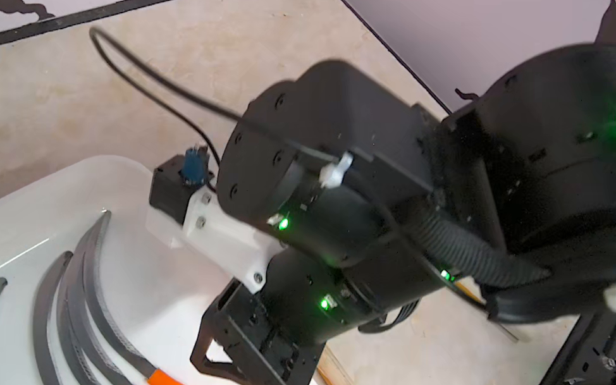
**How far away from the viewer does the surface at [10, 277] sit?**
The depth of the surface at [10, 277] is 0.345m.

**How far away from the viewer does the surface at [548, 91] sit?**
The depth of the surface at [548, 91] is 0.183m.

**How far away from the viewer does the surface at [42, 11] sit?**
The depth of the surface at [42, 11] is 0.531m.

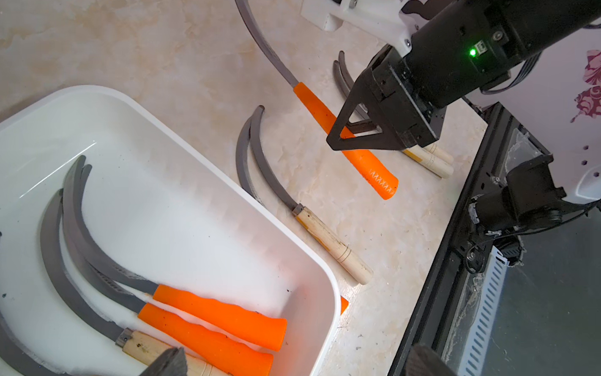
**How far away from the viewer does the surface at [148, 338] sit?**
The depth of the surface at [148, 338] is 0.261m.

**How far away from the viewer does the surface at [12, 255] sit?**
The depth of the surface at [12, 255] is 0.260m.

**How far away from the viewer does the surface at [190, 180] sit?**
The depth of the surface at [190, 180] is 0.317m.

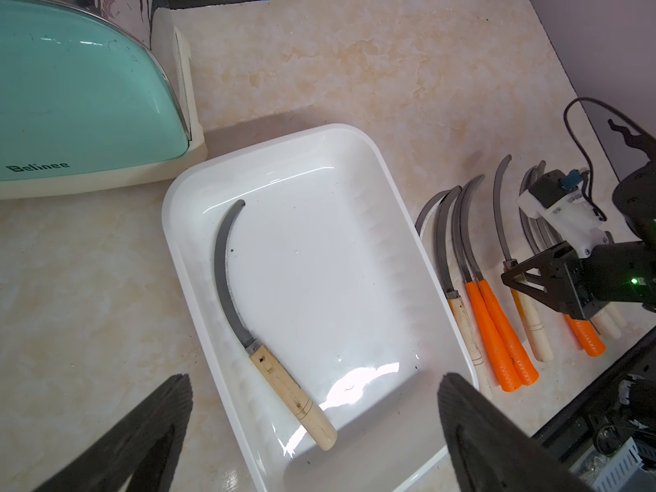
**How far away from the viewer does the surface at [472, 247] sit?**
The depth of the surface at [472, 247] is 0.441m.

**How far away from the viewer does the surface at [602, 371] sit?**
The depth of the surface at [602, 371] is 0.485m.

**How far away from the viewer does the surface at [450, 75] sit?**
The depth of the surface at [450, 75] is 0.485m.

